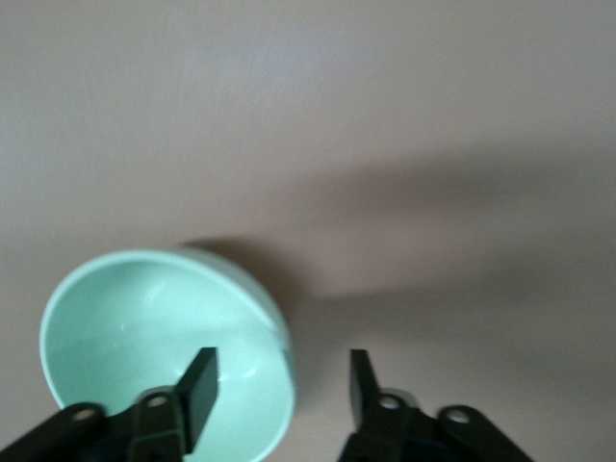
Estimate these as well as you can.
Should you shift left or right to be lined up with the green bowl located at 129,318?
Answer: left
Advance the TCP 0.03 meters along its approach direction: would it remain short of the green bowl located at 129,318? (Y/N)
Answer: Y
